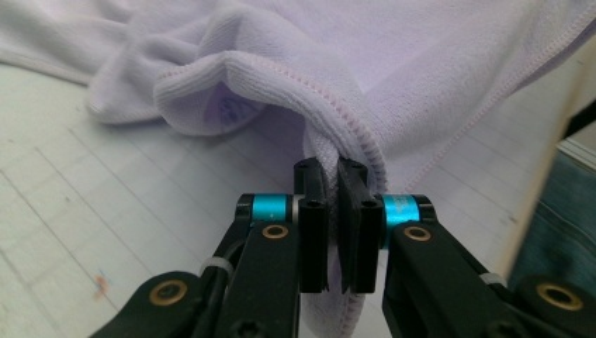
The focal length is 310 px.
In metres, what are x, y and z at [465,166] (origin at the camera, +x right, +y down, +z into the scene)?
(0.110, -0.001, 0.199)

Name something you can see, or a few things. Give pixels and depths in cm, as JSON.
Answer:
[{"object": "mat", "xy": [85, 190], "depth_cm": 16.7}, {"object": "towel", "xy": [394, 78], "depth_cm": 13.3}]

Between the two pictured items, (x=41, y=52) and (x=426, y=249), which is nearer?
(x=426, y=249)

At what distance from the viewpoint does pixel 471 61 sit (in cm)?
13.1

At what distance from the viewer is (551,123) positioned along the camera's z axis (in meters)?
0.23

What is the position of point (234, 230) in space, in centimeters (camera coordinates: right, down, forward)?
(-1.7, 1.6, 7.9)

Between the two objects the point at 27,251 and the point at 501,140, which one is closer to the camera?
the point at 27,251

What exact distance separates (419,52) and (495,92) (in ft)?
0.16

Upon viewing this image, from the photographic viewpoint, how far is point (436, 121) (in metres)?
0.13

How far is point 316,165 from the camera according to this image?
0.332 feet

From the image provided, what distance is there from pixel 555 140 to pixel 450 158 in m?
0.09

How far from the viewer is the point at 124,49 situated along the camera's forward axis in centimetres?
19.4

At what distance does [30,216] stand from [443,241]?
0.19 metres

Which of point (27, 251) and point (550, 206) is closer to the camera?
point (27, 251)

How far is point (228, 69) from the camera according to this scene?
0.12 meters

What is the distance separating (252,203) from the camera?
0.09 metres

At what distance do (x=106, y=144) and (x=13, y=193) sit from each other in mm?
51

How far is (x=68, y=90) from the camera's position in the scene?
8.01 inches
